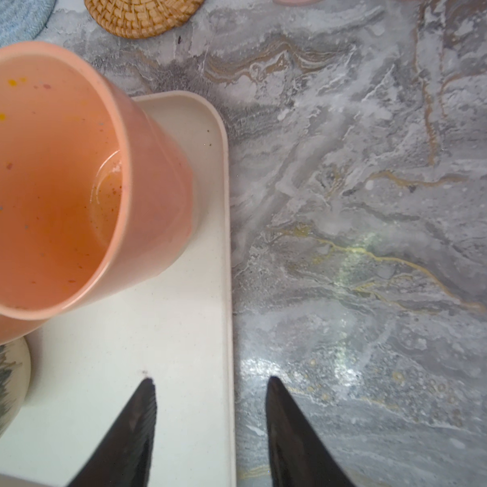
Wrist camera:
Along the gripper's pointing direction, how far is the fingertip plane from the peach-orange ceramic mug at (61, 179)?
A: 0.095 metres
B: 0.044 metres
A: 0.095 metres
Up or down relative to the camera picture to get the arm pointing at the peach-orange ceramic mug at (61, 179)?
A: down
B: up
B: up
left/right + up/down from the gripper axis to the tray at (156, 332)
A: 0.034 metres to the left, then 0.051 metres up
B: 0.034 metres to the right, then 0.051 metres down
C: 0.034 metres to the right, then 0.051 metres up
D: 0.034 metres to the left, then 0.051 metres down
D: 0.034 metres to the left, then 0.051 metres down
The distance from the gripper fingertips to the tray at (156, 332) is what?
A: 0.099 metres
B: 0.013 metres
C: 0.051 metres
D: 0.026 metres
A: 0.099 metres
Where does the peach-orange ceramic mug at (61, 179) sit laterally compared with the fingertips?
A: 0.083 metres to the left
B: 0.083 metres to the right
A: 0.083 metres to the left
